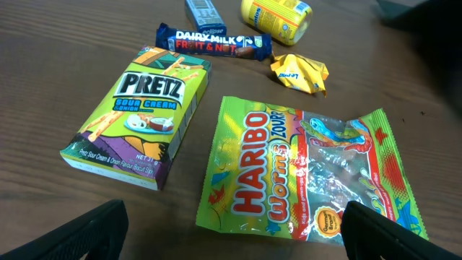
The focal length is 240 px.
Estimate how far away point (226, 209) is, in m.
0.19
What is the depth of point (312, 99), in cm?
29.0
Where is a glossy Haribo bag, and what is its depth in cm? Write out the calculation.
Pixel: (303, 173)
Edges: (208, 164), (408, 181)
Size in pixels = √((408 - 208)² + (181 - 164)²) = 201 px
Physical size ≈ 18.3 cm
Depth = focal length × physical size / size in pixels = 240 × 18.3 / 201 = 21.9 cm
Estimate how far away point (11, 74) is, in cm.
24.9
